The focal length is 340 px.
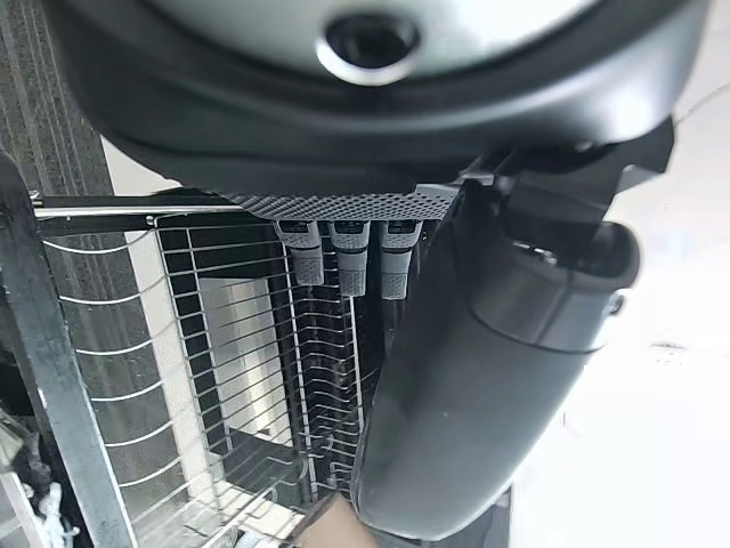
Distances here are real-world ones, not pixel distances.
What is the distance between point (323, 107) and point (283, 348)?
20.48 inches

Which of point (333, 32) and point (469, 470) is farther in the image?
point (469, 470)

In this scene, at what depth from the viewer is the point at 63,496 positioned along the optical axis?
186 millimetres

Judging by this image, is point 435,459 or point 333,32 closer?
point 333,32

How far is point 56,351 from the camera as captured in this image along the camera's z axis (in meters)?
0.175

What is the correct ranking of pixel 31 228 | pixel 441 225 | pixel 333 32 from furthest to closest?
pixel 31 228
pixel 441 225
pixel 333 32

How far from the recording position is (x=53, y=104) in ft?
1.845

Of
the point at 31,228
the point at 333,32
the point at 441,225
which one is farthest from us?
the point at 31,228

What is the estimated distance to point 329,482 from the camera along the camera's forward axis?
0.553 m

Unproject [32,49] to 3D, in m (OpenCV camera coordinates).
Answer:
(-0.554, -0.379, 0.529)

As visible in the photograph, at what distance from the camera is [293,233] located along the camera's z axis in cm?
13.6

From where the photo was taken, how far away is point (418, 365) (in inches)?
2.67

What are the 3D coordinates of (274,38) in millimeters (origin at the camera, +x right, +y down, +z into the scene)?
(-12, -29, 40)

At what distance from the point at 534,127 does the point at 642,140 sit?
1.8 cm

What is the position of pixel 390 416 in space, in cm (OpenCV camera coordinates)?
(0.2, 2.9, 7.8)

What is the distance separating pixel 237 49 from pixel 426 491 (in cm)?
9.2

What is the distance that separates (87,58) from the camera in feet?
0.145

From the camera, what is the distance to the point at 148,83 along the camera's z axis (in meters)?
0.046

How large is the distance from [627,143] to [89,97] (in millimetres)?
79

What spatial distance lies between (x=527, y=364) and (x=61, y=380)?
22.6 cm

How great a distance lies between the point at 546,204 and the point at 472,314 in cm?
2.1

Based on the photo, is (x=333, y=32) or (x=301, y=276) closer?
(x=333, y=32)

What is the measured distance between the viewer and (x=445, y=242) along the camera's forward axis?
2.45 inches
